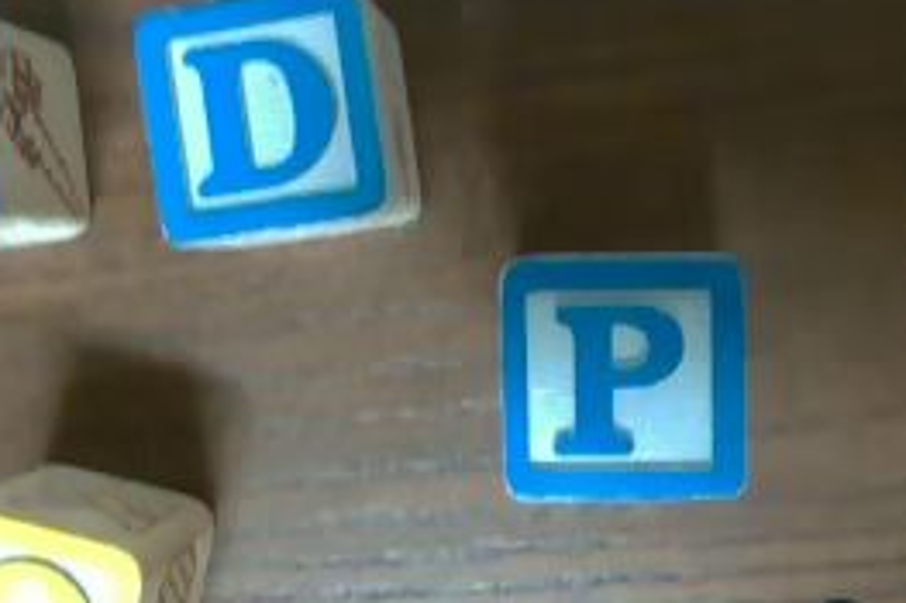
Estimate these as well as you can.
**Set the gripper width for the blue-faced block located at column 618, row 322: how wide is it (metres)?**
Probably around 0.029 m.

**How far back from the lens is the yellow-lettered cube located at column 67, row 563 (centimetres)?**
Looks like 14.8 cm.

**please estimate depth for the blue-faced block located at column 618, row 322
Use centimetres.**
Roughly 13.8 cm from the viewpoint.

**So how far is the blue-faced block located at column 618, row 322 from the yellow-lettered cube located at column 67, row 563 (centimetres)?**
It comes to 7.9 cm.

